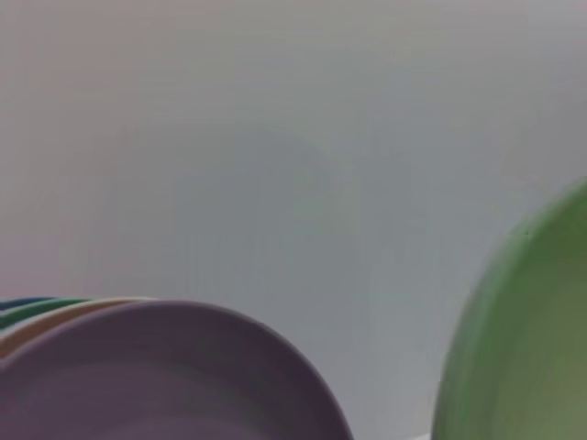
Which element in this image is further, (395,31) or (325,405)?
(395,31)

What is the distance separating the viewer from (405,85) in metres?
0.457

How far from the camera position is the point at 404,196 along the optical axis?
18.29 inches

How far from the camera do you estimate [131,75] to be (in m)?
0.381

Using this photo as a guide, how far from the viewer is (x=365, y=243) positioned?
1.493ft

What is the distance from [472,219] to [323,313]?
15.9cm

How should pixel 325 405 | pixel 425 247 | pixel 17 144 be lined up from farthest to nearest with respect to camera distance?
pixel 425 247
pixel 17 144
pixel 325 405

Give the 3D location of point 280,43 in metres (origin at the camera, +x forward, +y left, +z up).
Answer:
(0.417, 0.005, 0.133)

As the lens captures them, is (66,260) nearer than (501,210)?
Yes

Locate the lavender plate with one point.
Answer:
(157, 376)

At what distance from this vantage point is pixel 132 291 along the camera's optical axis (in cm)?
39.0

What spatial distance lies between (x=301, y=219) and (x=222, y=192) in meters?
0.066

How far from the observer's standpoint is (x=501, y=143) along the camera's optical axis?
1.621ft

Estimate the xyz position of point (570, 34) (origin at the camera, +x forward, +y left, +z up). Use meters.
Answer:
(0.511, -0.257, 0.171)

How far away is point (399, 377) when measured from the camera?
1.582ft

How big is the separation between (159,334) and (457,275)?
12.93 inches

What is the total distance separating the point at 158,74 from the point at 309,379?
0.785ft

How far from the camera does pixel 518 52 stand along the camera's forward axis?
0.494 meters
